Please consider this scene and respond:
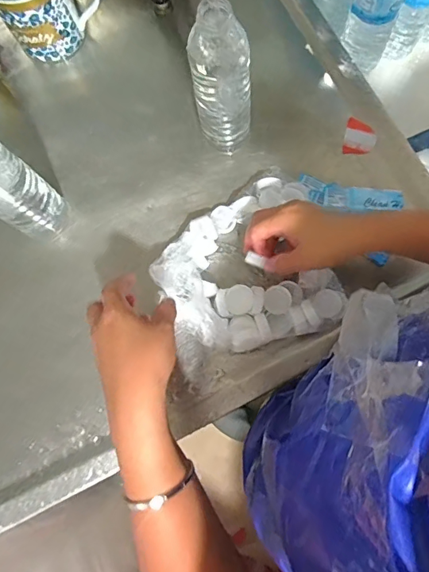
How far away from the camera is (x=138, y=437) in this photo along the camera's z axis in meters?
0.34

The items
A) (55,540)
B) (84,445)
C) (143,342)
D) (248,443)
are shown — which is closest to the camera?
(143,342)

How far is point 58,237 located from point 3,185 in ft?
0.36

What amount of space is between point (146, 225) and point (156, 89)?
0.18 metres

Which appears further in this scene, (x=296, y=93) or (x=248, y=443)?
(x=248, y=443)

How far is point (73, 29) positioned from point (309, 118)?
0.33 m

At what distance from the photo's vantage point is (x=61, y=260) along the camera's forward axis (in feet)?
1.79

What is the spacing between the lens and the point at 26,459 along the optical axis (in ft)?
1.64

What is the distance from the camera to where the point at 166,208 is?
0.54m

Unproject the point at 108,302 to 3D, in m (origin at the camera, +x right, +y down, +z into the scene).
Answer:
(-0.092, 0.013, 0.393)

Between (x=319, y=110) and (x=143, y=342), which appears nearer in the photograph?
(x=143, y=342)

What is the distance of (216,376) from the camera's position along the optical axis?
494mm

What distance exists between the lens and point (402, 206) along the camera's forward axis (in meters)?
0.52

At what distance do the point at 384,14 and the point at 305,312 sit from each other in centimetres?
36.2

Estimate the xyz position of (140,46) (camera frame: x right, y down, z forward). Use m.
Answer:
(-0.099, -0.319, 0.561)

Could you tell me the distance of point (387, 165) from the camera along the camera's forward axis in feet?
1.71

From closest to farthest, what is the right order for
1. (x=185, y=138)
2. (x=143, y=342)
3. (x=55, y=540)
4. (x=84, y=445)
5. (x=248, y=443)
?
(x=143, y=342) → (x=84, y=445) → (x=185, y=138) → (x=248, y=443) → (x=55, y=540)

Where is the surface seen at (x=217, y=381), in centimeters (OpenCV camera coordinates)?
(0.4, 10.3, 49.3)

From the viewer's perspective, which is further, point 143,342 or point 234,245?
point 234,245

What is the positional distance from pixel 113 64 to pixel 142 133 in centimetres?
12.1

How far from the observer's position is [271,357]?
495 mm

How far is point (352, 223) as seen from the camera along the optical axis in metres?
0.41

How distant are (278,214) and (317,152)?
0.553ft
